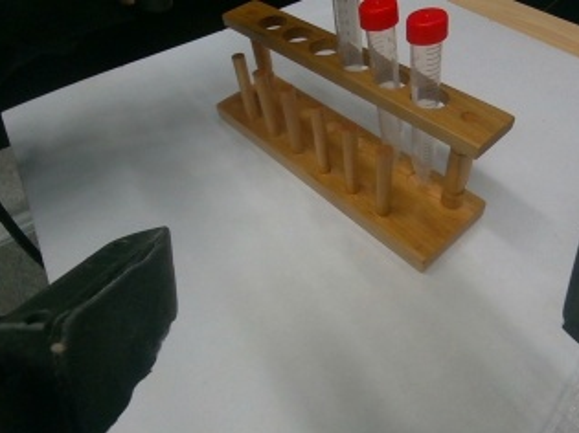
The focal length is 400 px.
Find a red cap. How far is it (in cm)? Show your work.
Position in the image: (427, 21)
Edge pixels: (407, 26), (447, 26)
Span in pixels = 447 − 407 = 40 px
True span ≈ 2.0 cm
Distance from the camera = focal length × true span / span in pixels = 400 × 2.0 / 40 = 20.0 cm
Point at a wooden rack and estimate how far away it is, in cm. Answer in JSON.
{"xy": [416, 215], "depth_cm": 26.8}
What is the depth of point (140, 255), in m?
0.072
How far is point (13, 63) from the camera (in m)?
0.268
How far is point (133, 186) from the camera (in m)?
0.327
